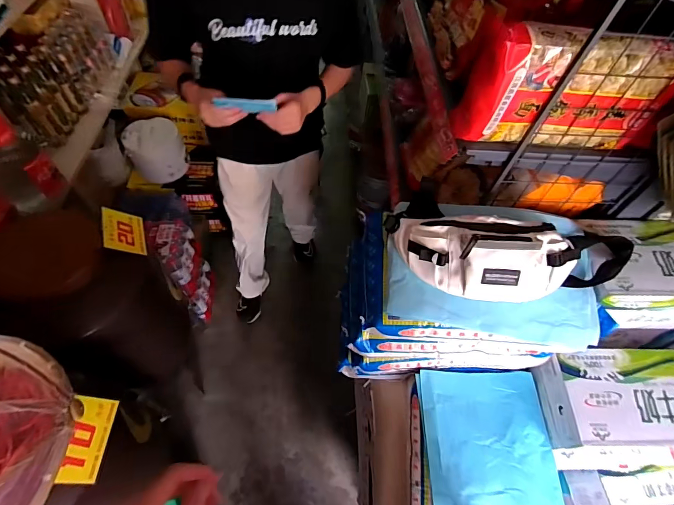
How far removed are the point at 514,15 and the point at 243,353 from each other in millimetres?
1576

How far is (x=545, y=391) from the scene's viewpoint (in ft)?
2.741

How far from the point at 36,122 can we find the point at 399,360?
146.0 cm

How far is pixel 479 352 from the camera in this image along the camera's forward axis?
0.796m

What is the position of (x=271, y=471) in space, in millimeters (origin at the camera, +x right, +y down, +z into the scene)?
(-270, 902, 1523)

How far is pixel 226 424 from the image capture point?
159.6cm

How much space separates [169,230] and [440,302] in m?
1.233

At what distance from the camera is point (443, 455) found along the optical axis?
77.8 cm

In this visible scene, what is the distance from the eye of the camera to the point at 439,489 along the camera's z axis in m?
0.753

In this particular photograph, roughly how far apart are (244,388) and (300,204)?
33.98 inches

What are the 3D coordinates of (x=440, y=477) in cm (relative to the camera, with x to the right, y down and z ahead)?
(21.3, 46.5, 76.2)

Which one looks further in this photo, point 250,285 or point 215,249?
point 215,249

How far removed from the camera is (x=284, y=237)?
2.037 metres

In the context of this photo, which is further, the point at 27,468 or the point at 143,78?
the point at 143,78

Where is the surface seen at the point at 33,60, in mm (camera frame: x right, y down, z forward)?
(-1056, -668, 1284)

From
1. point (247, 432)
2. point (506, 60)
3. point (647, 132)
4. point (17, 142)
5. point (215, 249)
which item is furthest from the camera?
point (215, 249)

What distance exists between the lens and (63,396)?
661mm

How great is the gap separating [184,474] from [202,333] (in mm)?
1454

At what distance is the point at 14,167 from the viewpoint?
109.7 cm

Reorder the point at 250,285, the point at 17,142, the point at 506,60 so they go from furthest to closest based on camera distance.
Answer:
the point at 250,285
the point at 17,142
the point at 506,60

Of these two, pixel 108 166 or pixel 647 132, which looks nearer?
pixel 647 132

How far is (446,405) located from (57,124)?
1.601 meters

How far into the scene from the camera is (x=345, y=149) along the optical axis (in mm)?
2299
